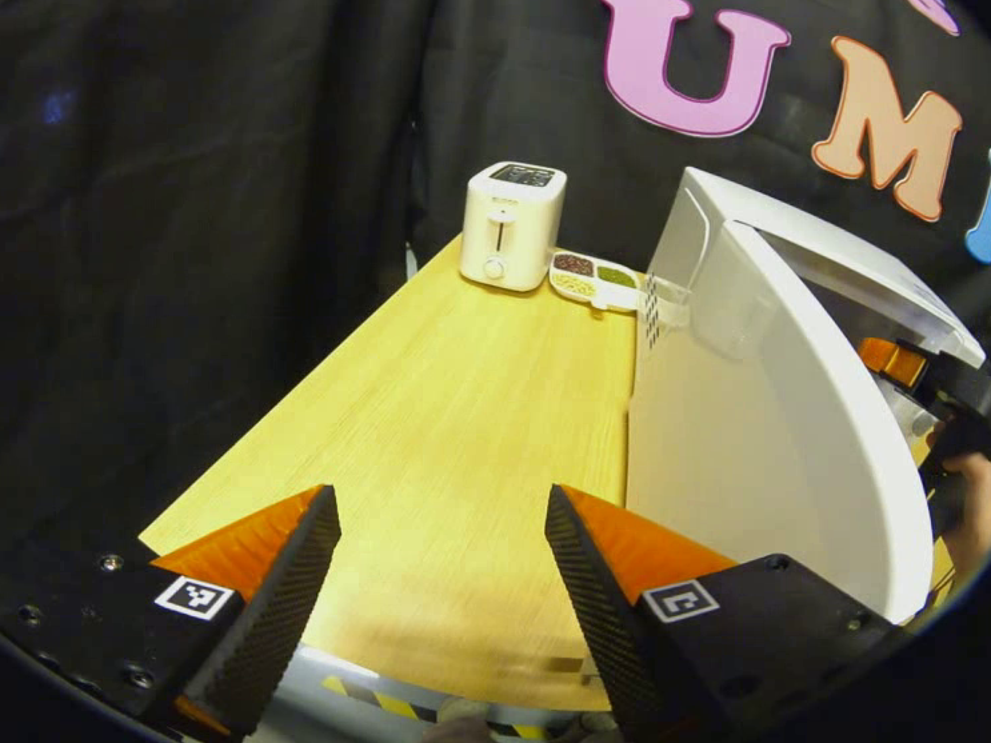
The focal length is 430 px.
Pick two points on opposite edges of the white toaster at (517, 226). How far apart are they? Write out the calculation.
Real span ≈ 12.9 cm
Edge pixels: (465, 218), (557, 233)
Span in the image = √((557 − 465)² + (233 − 218)²) = 93 px
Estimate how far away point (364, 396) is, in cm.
38.5
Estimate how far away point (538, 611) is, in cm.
21.3
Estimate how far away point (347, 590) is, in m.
0.22
